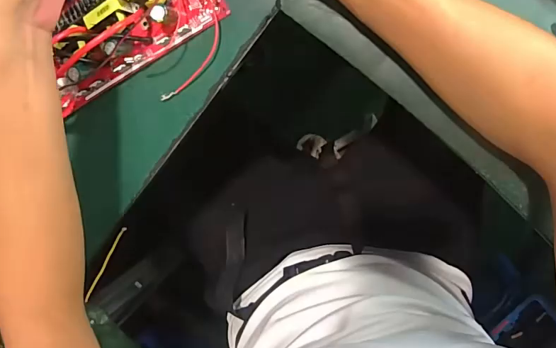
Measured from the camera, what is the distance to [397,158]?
0.526 meters

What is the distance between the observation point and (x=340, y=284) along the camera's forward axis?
0.419m

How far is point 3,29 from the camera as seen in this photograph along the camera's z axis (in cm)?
21.7

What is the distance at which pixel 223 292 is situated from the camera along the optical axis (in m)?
0.521

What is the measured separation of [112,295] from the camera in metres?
0.634

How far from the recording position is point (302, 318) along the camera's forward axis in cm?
41.0

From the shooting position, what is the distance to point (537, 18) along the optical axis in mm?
287

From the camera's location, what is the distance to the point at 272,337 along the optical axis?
416 millimetres
